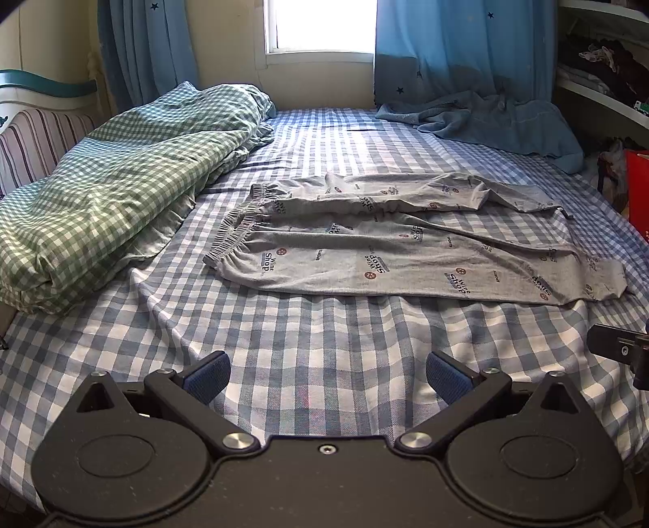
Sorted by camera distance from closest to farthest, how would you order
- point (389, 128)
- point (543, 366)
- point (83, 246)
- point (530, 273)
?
1. point (543, 366)
2. point (83, 246)
3. point (530, 273)
4. point (389, 128)

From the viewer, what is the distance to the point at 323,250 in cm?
48.4

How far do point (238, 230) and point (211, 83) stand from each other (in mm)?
1095

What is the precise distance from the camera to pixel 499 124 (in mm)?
1047

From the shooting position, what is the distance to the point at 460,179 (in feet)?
2.200

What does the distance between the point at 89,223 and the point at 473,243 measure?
650 millimetres

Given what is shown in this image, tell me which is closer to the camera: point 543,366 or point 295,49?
point 543,366

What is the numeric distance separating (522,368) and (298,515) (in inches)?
14.86

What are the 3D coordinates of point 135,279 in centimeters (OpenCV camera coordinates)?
(-30.7, -0.3, 41.7)

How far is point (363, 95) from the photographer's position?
122.1 centimetres

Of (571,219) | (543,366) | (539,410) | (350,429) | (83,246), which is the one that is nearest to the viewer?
(539,410)

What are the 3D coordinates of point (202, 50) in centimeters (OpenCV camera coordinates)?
(-57.3, -104.9, 99.7)

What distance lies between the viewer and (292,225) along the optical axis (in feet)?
1.751

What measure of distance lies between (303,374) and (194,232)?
1.197 feet

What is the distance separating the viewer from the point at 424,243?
50.2cm

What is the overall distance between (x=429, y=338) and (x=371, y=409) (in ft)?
0.377

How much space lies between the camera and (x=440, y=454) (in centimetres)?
5.8

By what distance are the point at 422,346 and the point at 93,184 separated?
0.690 metres

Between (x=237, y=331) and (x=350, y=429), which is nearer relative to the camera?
(x=350, y=429)

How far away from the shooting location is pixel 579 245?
0.510m

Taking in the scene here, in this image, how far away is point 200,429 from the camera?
0.063 metres

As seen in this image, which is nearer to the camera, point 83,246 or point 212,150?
point 83,246

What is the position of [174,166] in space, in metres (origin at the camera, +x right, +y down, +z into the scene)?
(-0.322, -0.240, 0.547)
